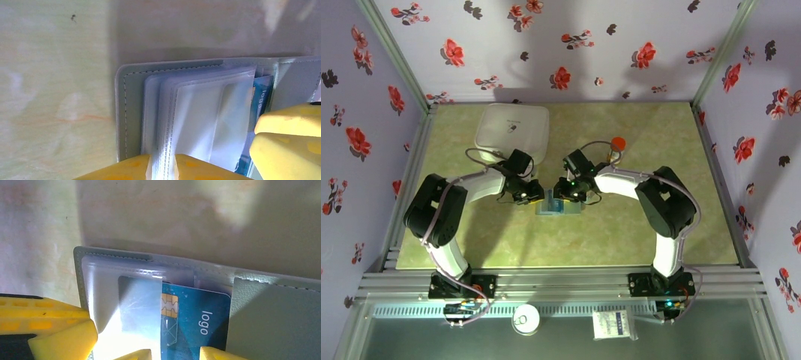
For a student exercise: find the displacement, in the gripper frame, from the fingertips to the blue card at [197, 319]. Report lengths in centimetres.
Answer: 0.9 cm right, then 1.8 cm up, then 0.4 cm forward
